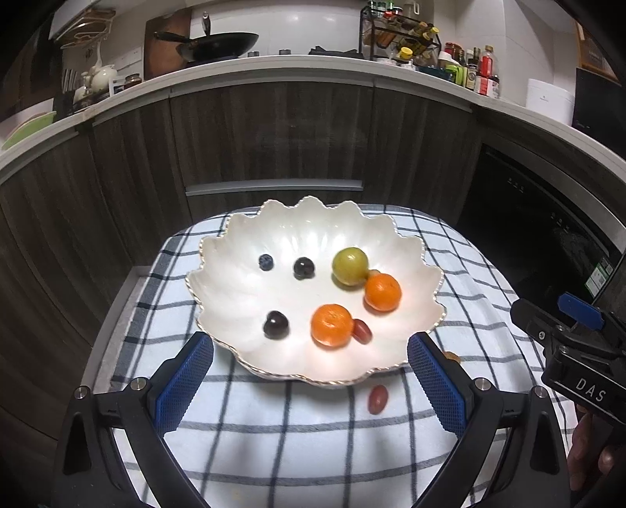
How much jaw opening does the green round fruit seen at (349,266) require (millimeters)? 46
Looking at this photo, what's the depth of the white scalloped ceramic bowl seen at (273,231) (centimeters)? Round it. 35
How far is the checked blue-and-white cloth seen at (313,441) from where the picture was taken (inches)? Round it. 7
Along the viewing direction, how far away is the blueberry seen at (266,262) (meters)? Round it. 0.33
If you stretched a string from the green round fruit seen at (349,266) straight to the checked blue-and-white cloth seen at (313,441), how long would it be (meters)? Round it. 0.20
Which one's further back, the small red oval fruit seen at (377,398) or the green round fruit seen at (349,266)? green round fruit
